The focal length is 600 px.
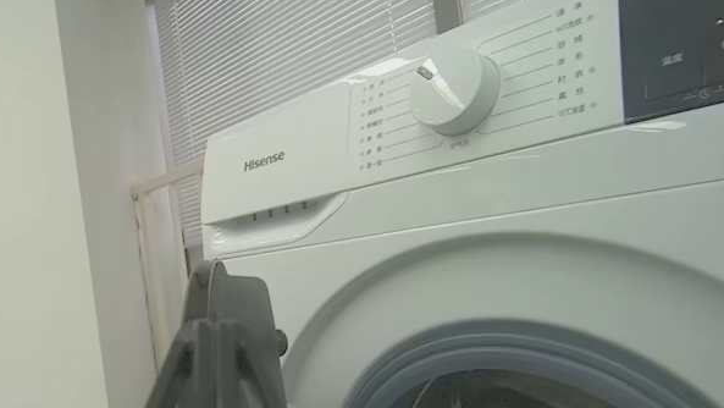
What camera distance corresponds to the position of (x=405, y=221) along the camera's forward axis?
45.7 cm

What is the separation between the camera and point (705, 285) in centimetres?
34.8

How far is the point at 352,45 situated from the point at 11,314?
3.773 feet

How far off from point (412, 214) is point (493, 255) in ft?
0.213

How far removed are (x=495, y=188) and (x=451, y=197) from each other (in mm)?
31

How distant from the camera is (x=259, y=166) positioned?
22.29 inches

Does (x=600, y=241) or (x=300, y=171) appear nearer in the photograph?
(x=600, y=241)

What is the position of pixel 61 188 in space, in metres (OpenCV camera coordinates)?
(-0.781, -0.054, 1.465)

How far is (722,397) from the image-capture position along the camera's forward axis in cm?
35.1

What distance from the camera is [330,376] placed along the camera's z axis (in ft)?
1.679

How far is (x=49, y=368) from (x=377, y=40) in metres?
1.200

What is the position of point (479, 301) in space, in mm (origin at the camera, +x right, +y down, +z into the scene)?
(76, 66, 430)

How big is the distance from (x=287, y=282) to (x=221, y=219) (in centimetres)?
11.2

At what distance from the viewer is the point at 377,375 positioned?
48.3cm

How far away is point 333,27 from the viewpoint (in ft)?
5.415

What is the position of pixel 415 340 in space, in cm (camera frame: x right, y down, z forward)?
(3.9, 10.2, 46.3)

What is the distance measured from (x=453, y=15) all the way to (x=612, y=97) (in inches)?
46.10

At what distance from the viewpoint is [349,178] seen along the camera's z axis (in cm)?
49.1

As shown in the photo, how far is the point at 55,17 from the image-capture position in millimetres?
1472

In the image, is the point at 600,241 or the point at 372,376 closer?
the point at 600,241
